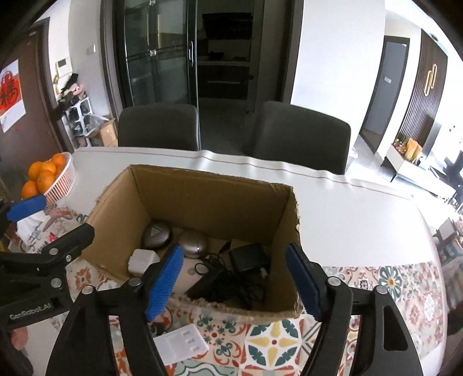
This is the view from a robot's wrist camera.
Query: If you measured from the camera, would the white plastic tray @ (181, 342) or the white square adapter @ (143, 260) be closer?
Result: the white plastic tray
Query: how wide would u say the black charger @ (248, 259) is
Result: 58 mm
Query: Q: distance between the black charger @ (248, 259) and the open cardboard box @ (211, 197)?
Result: 109 mm
